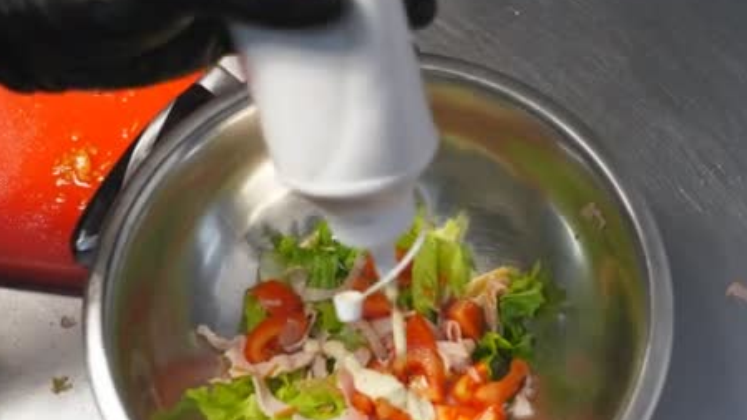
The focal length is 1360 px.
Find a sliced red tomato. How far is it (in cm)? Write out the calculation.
Location: (425, 357)
Edges: (412, 316), (439, 400)
Apparent size = sqrt((439 - 412)**2 + (400 - 316)**2) = 88 px
Actual size ~ 4.0 cm
Depth = focal length * actual size / apparent size = 1360 * 4.0 / 88 = 61.8 cm
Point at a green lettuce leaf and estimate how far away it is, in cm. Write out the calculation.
Location: (517, 321)
Edges: (492, 377), (540, 269)
Apparent size = sqrt((540 - 492)**2 + (377 - 269)**2) = 118 px
Actual size ~ 5.5 cm
Depth = focal length * actual size / apparent size = 1360 * 5.5 / 118 = 63.4 cm
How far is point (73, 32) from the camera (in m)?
0.49
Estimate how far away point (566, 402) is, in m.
0.61
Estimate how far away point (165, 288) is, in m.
0.62
